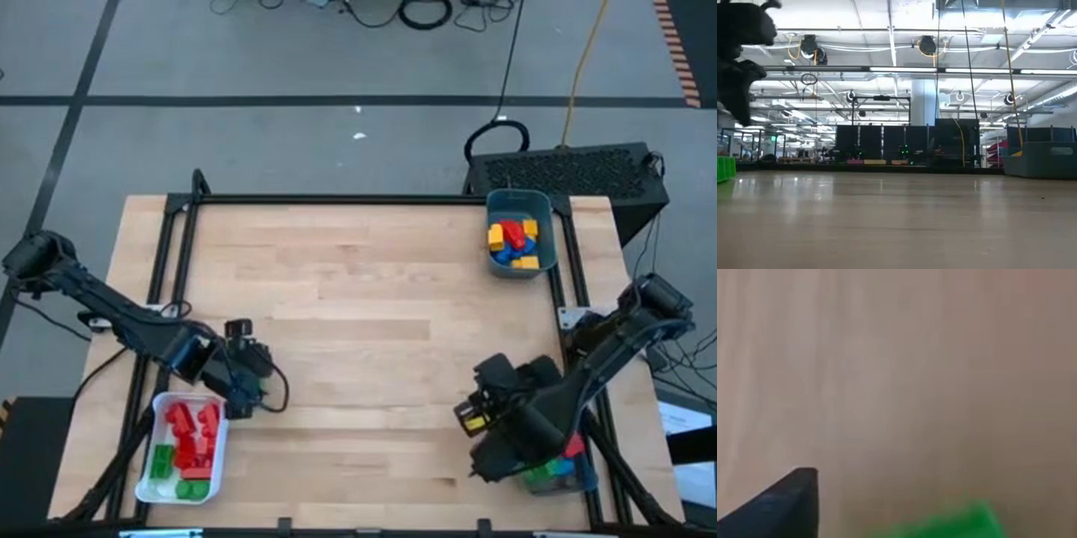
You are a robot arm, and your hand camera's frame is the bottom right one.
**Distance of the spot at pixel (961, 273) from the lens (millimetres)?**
173 mm

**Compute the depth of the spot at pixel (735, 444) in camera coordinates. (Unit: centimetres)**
17.3 cm

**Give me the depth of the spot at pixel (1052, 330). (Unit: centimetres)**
16.9 cm

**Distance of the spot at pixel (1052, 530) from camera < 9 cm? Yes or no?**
No

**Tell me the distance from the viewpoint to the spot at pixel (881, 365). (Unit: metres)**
0.172 m

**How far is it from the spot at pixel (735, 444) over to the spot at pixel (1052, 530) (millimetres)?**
106 mm

